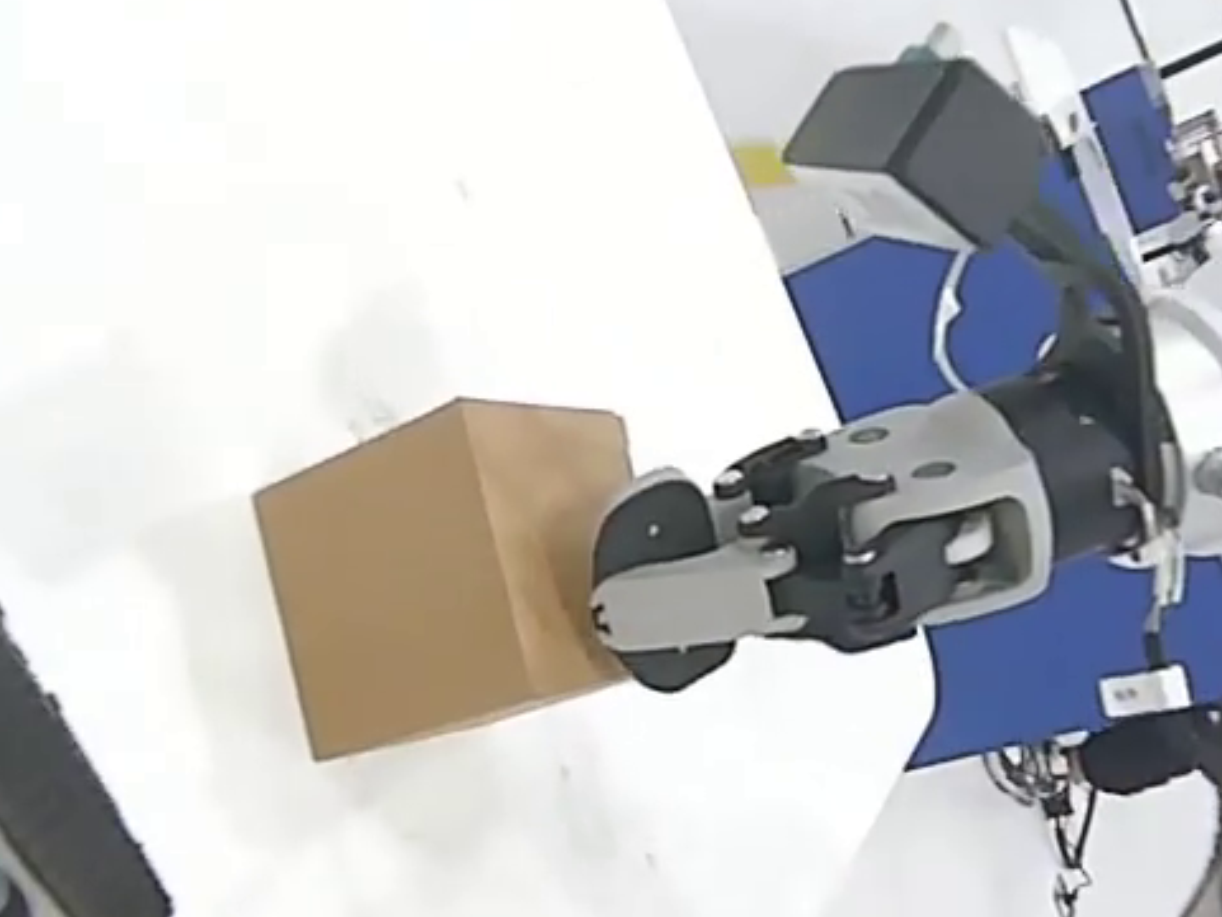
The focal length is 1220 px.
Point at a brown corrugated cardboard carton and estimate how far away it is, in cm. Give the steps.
Location: (433, 575)
Opposite edges: (426, 416), (497, 718)
Size in the image = sqrt((497 - 426)**2 + (718 - 416)**2) = 310 px
Real size ~ 8.2 cm
Distance from the camera = focal length * real size / size in the image = 1220 * 8.2 / 310 = 32.3 cm
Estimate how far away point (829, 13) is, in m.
3.770
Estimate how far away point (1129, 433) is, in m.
0.327
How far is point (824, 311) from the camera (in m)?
1.404
